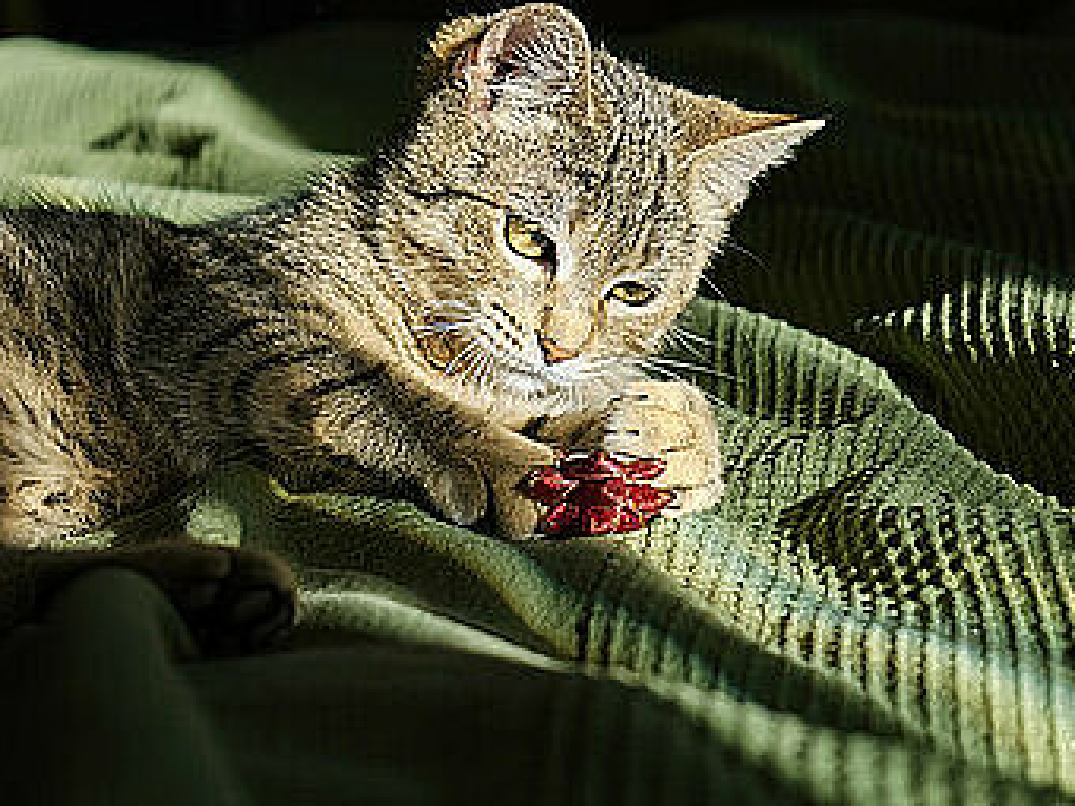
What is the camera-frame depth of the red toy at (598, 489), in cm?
53.1
